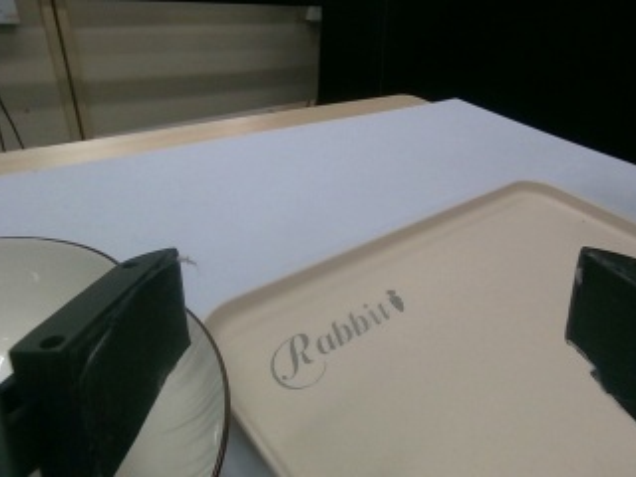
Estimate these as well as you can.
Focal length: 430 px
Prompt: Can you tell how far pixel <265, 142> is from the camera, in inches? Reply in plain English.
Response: The camera is separated from pixel <265, 142> by 18.5 inches.

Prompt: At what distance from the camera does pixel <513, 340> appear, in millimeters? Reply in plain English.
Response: From where the picture was taken, pixel <513, 340> is about 255 millimeters away.

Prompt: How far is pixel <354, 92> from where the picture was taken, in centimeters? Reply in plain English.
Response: Along the camera's viewing axis, pixel <354, 92> is 151.9 centimeters out.

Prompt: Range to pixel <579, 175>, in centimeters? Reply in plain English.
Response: Seen from the camera, pixel <579, 175> lies at a depth of 48.2 centimeters.

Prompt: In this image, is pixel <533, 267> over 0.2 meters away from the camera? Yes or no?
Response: Yes

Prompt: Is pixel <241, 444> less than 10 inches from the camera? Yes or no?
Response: Yes

